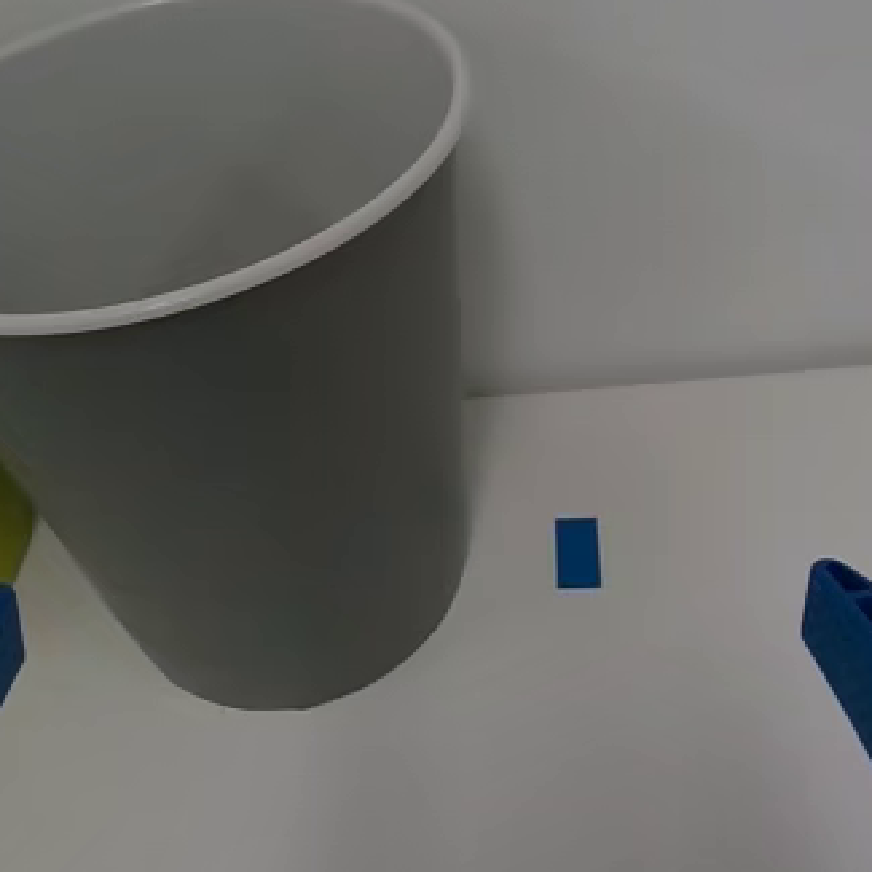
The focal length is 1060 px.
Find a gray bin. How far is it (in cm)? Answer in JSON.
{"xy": [218, 312], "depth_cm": 27.0}
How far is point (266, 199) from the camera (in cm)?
47.0
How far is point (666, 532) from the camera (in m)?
0.468
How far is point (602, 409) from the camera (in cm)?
53.1
